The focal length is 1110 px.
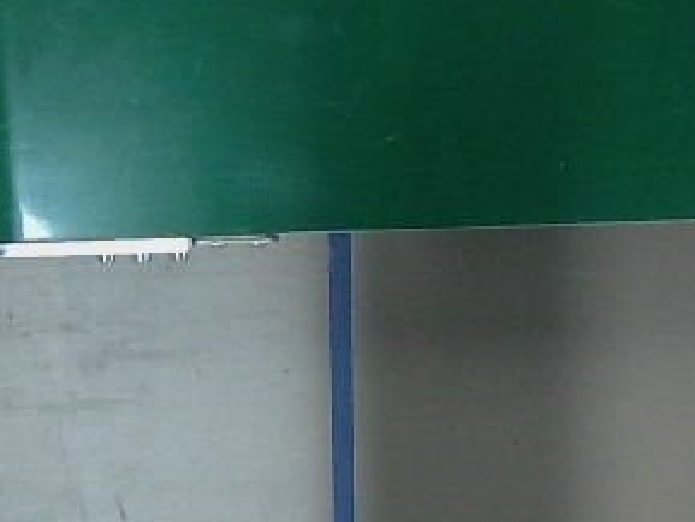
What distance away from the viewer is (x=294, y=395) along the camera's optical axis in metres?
0.517

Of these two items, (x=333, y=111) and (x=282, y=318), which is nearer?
(x=333, y=111)

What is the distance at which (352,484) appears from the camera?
20.62 inches

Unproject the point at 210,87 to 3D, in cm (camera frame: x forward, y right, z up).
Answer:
(42.9, -5.3, 6.7)

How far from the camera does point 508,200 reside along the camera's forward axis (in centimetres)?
43.8

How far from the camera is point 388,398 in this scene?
519 millimetres

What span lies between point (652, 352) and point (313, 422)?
16.1 centimetres

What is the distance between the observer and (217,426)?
51.6 cm

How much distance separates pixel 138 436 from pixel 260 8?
0.209 metres

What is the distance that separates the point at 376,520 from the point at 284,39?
9.18 inches

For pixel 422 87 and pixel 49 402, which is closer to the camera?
pixel 422 87

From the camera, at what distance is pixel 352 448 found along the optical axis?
522 mm

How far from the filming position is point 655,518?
53.5cm

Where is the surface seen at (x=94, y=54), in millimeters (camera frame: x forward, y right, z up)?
(425, -97, 79)

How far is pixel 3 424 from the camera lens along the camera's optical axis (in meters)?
0.510

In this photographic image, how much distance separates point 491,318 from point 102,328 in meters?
0.180

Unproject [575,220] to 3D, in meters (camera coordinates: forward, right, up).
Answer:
(0.439, 0.088, 0.016)

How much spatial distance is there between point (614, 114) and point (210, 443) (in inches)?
9.18

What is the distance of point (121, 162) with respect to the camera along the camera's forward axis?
0.430m

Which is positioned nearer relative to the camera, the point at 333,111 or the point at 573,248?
the point at 333,111

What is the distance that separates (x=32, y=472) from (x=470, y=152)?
9.99 inches
